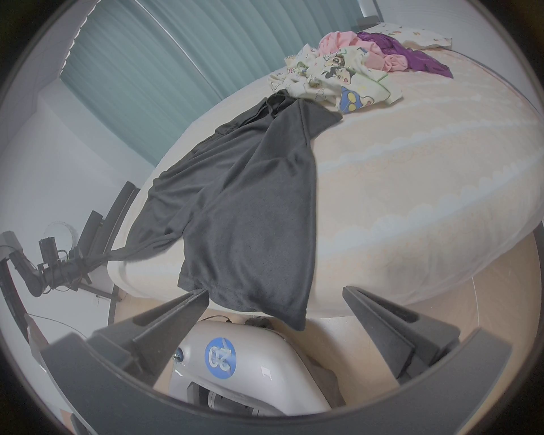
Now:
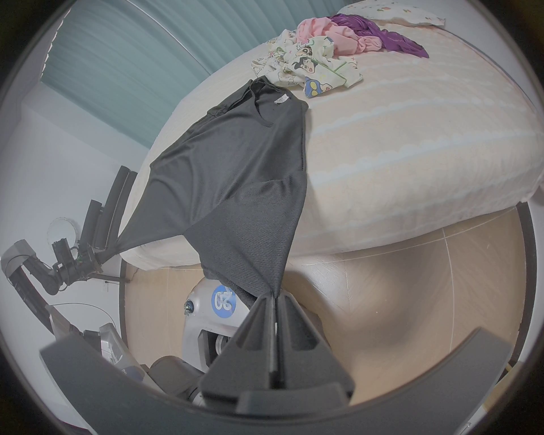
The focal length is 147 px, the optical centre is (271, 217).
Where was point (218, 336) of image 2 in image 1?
[211, 393]
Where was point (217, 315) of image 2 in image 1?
[211, 373]
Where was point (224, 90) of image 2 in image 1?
[236, 110]
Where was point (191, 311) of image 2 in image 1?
[180, 360]
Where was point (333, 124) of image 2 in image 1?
[390, 145]
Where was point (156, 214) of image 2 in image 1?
[143, 245]
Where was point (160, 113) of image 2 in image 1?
[171, 134]
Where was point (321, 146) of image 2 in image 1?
[383, 175]
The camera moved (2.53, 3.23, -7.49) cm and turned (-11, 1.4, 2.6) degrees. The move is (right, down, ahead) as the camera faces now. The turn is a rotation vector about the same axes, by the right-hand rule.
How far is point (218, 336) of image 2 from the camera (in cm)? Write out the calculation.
Same point in image 1: (211, 393)
Lens distortion: too large to triangulate
Depth ≈ 36.2 cm
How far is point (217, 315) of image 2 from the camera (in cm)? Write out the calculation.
Same point in image 1: (211, 373)
Lens distortion: too large to triangulate
Depth ≈ 34.4 cm
